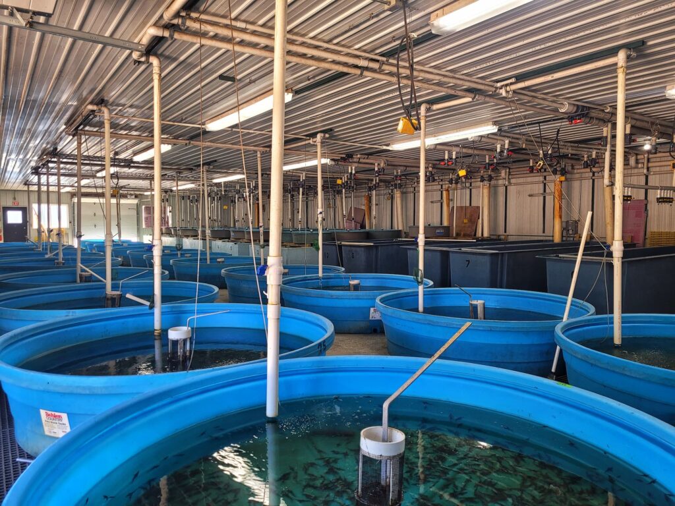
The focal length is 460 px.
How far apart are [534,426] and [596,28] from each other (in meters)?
4.06

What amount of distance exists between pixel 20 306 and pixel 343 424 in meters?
4.78

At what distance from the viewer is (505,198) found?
16781 mm

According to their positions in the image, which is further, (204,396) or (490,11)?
(490,11)

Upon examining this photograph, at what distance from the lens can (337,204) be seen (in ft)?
73.3

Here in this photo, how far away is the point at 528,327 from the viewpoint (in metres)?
4.12

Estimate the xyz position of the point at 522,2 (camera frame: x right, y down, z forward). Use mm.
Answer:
(1328, -1797, 3305)

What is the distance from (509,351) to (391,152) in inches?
359

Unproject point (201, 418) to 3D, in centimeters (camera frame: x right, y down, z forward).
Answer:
(-72, 88, 245)

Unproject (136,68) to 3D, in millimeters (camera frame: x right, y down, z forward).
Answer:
(-2430, -2239, 5570)

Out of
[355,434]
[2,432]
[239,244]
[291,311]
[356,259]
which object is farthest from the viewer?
[239,244]

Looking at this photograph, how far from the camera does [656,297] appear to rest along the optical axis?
6.70 metres

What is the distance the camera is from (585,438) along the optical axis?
7.42ft

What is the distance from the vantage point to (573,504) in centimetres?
180

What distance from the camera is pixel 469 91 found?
6328 mm

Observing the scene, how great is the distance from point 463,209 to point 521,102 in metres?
9.84

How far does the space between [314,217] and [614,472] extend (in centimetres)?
2257

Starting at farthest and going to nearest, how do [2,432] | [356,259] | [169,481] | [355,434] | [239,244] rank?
[239,244] → [356,259] → [2,432] → [355,434] → [169,481]

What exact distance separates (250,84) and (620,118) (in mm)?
4410

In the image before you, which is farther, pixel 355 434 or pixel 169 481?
pixel 355 434

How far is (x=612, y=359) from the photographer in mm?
2973

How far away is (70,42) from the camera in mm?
4848
